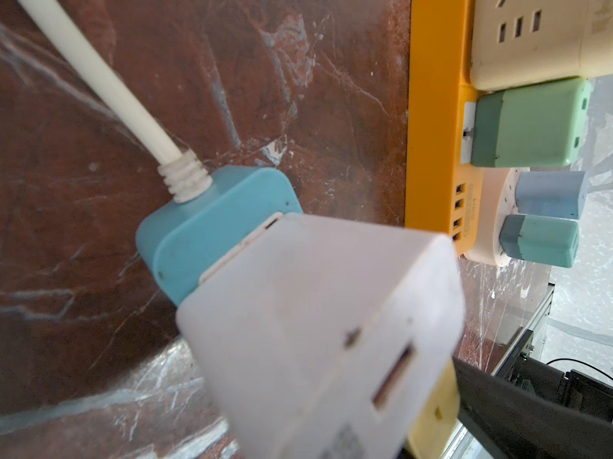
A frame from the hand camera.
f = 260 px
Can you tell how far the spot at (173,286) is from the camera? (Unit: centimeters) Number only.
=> 6.5
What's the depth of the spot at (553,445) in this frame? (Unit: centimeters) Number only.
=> 7.8
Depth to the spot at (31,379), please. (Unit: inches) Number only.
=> 2.9
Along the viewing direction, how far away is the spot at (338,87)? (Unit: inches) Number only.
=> 5.2
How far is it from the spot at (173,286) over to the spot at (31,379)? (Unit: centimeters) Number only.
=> 5.8
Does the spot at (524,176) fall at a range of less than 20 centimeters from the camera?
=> no
